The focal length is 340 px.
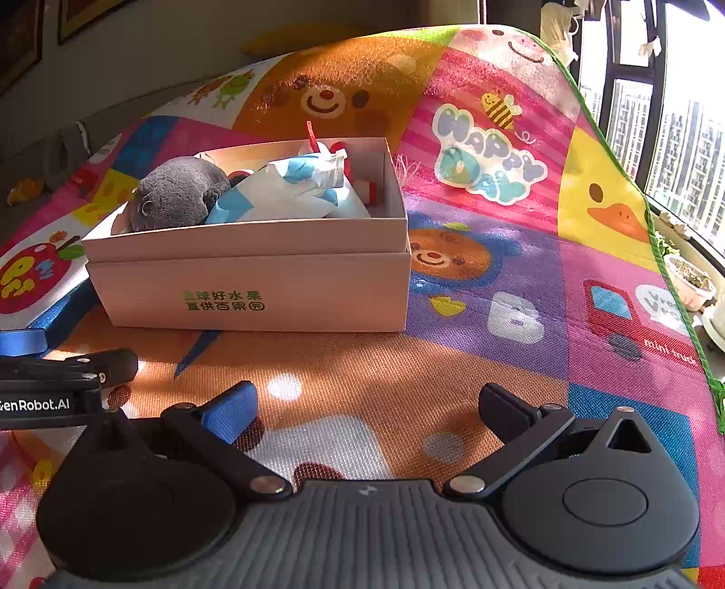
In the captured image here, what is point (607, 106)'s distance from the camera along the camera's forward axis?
1943 millimetres

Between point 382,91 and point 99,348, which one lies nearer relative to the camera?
point 99,348

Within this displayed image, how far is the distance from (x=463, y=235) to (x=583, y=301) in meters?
0.12

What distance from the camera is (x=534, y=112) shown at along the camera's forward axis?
325 millimetres

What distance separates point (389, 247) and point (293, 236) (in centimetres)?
4.5

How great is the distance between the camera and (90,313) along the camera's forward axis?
202 mm

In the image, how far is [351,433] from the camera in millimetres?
144

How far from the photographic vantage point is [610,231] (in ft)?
1.01

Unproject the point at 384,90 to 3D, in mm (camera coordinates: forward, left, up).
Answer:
(319, -21, 238)

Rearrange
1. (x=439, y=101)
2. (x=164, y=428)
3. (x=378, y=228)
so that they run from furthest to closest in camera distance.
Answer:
(x=439, y=101) → (x=378, y=228) → (x=164, y=428)

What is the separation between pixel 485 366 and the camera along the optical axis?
17.3 cm

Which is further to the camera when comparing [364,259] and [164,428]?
[364,259]

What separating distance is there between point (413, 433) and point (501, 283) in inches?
5.42

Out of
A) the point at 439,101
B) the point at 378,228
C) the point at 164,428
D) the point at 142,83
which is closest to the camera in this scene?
the point at 164,428

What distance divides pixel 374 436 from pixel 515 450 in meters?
0.09

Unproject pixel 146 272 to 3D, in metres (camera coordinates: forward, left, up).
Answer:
(0.162, 0.124, 0.019)

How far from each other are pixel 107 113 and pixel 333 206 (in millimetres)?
1377

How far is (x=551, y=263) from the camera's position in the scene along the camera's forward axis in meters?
0.26

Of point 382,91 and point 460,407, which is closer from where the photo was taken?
point 460,407

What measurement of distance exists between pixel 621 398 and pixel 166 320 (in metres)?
0.28

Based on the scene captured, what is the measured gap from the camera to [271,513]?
4.8 centimetres

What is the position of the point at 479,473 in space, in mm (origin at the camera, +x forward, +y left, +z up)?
(60, -23, -34)

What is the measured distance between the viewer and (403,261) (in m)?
0.16
